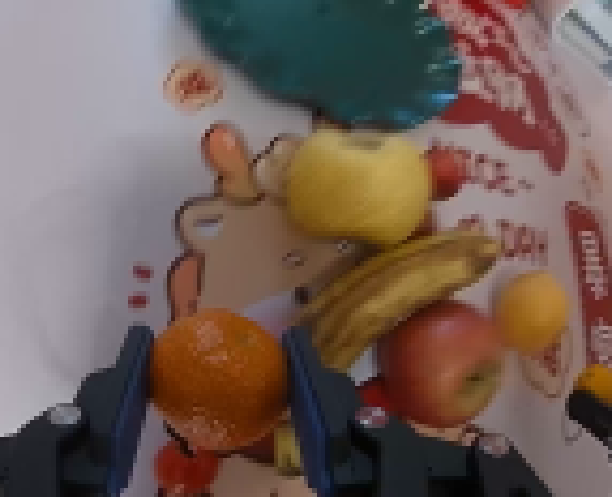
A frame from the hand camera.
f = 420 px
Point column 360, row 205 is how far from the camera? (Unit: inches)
7in
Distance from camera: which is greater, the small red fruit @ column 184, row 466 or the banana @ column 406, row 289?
The banana
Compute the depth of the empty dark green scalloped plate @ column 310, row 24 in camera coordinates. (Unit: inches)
11in
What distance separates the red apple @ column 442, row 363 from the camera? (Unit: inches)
7in
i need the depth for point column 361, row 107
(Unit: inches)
10in
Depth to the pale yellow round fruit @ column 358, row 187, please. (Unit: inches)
7in
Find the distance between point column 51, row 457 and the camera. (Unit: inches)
2in
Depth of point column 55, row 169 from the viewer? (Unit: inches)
7in
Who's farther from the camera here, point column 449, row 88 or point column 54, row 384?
Point column 449, row 88
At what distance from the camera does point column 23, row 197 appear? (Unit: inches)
7in
